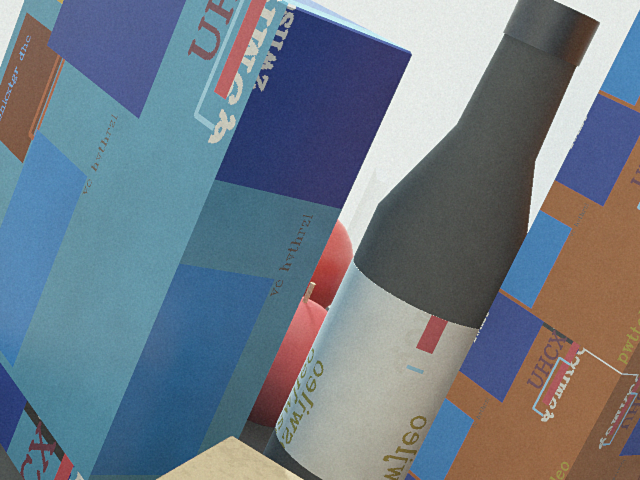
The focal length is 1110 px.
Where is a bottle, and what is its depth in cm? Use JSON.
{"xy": [431, 266], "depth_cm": 39.2}
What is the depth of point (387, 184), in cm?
343.5
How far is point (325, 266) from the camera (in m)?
0.662
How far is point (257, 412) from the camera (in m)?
0.512
